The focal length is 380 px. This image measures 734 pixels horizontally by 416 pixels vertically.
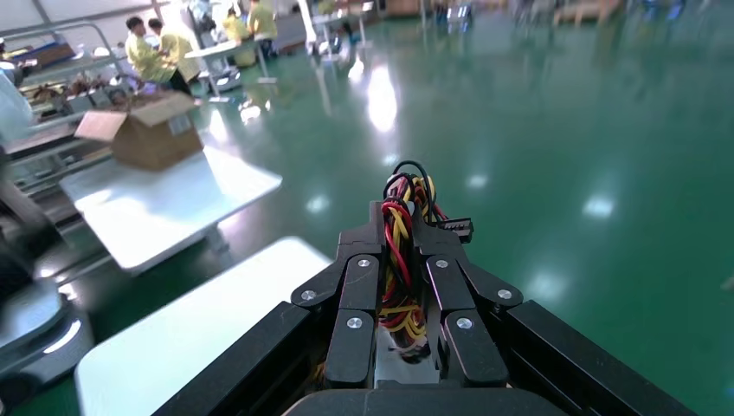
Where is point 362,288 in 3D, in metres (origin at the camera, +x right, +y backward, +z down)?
(-0.002, -0.106, 0.021)

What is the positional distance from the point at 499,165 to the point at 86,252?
2.443 meters

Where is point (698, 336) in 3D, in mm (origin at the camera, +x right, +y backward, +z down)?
(1045, -1186, 394)

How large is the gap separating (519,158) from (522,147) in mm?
140

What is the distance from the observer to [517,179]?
208.9 centimetres

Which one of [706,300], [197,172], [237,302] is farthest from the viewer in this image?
[197,172]

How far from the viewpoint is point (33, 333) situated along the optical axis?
1.295 m

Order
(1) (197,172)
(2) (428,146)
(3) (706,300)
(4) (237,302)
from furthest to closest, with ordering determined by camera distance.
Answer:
(2) (428,146)
(1) (197,172)
(3) (706,300)
(4) (237,302)

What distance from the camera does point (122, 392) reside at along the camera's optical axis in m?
0.731

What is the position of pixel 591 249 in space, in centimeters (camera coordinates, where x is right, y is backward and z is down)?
(92.9, -156.9, 15.4)

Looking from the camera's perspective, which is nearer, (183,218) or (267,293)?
(267,293)

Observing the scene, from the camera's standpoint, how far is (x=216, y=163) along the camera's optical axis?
1.755 meters

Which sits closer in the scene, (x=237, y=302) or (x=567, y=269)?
(x=237, y=302)

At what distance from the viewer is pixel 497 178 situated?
2130 mm

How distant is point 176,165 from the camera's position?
1799mm

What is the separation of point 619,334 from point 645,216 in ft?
2.398

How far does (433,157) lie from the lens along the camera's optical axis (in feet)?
8.019

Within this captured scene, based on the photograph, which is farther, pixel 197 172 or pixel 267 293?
pixel 197 172

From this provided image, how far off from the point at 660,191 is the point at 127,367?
222.0 centimetres

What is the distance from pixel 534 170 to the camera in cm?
213.4

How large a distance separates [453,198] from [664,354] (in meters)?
1.139

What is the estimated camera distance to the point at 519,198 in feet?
6.395

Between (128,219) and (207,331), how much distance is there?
2.646 ft
